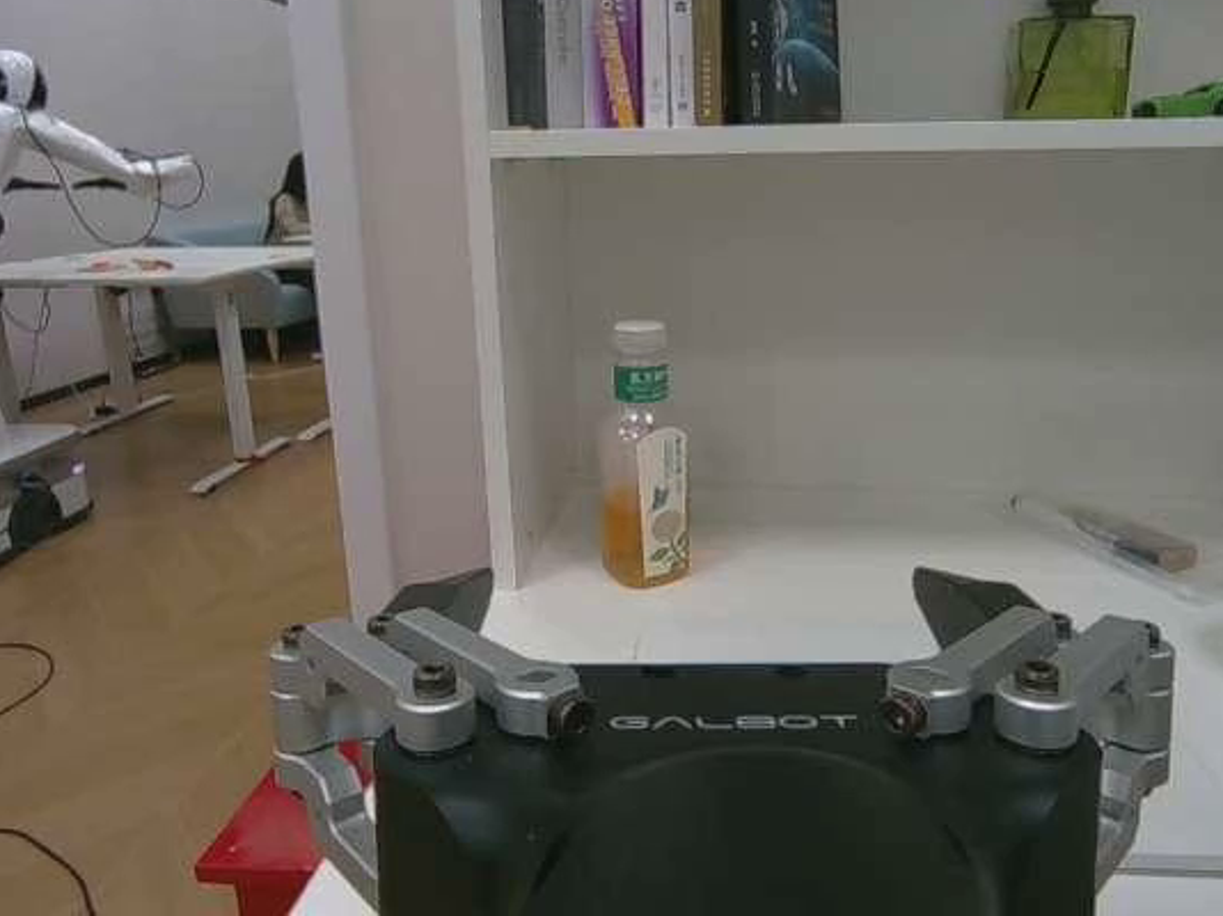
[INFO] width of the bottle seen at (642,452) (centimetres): 6.5
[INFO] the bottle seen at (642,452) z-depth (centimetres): 67.2
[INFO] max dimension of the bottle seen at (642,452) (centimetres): 20.5
